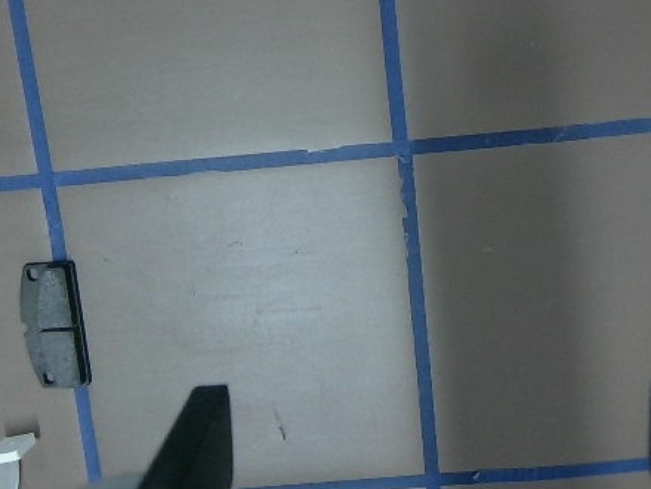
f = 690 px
- Length of the block at <58, 322> (longest side) (m)? A rough figure will do. Digits only.
= 0.09
